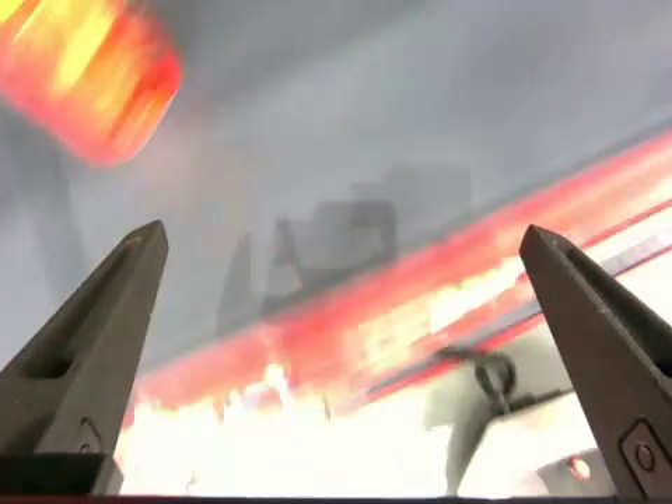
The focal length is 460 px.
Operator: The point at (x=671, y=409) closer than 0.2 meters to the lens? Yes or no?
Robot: yes
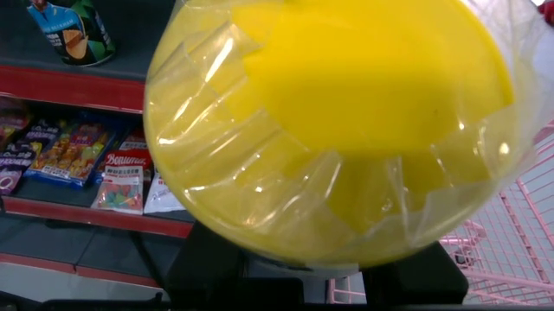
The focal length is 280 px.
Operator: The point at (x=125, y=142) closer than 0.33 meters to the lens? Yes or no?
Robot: no
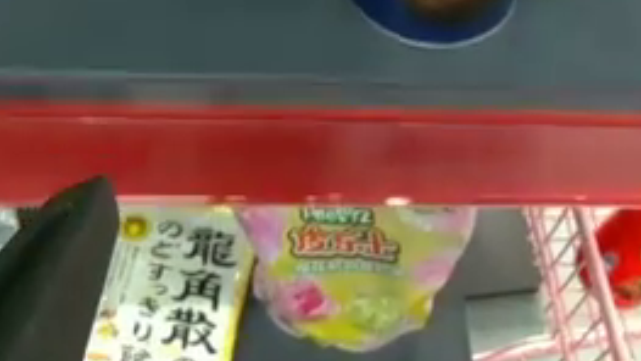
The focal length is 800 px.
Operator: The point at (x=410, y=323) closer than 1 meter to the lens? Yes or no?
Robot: yes
